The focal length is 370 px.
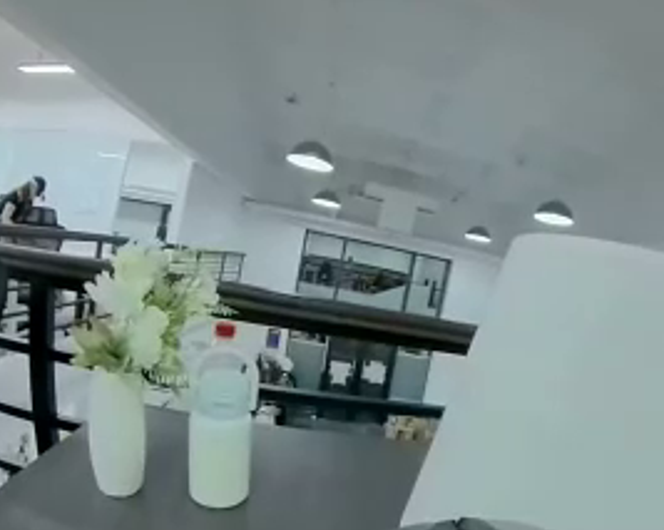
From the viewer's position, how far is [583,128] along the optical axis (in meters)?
3.525

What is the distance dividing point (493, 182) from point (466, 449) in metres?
5.889

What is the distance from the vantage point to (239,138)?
5268 millimetres

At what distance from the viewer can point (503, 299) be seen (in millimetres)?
151

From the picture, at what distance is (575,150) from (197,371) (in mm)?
4890

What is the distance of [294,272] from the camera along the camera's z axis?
7.053 m

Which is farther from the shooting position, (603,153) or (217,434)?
(603,153)

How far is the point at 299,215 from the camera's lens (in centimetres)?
713.3

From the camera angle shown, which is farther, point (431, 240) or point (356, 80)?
point (431, 240)

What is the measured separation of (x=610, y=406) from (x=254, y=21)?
4.159m

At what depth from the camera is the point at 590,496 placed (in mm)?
101

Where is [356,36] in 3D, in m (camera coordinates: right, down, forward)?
(0.119, -2.147, 3.410)

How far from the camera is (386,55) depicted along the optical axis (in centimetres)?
359.2

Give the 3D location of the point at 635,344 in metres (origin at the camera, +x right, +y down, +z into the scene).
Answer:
(0.112, 0.027, 0.107)

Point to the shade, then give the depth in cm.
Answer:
[580, 381], 11.5 cm

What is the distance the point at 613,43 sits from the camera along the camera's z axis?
2387mm

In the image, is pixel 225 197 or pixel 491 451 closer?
pixel 491 451

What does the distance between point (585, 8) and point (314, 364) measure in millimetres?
7043
